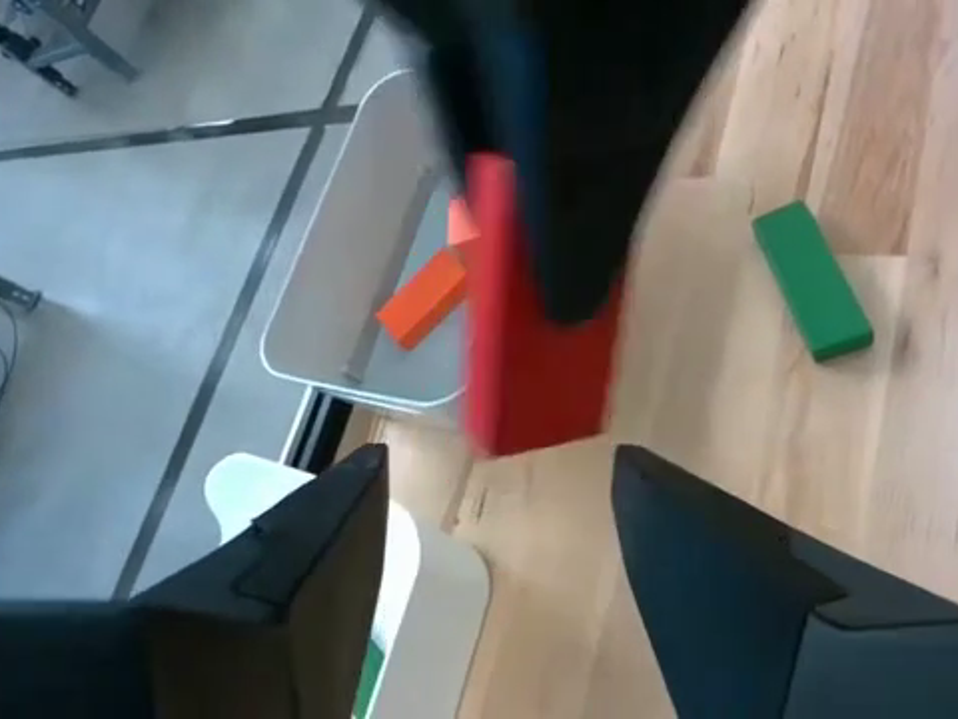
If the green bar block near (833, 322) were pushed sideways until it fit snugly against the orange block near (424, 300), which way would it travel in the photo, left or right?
left
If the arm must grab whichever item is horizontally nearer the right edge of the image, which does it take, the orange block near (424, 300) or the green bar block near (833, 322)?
the green bar block
